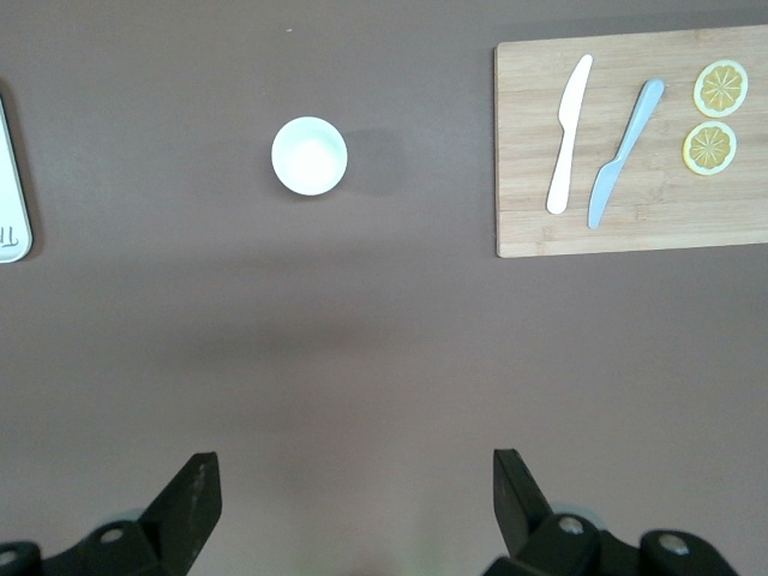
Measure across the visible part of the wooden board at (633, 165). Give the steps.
Actual size ≈ 23.8 cm
Endpoints: (627, 35), (638, 248)
Size in pixels = sqrt((638 - 627)^2 + (248 - 35)^2) = 213 px
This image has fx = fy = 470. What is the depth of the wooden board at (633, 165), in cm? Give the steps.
Depth = focal length * actual size / size in pixels = 470 * 23.8 / 213 = 52.5 cm
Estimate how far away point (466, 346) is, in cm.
59.1
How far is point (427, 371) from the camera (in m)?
0.598
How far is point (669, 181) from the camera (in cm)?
53.6
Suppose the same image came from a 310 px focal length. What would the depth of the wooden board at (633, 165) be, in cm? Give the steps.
Depth = focal length * actual size / size in pixels = 310 * 23.8 / 213 = 34.6 cm
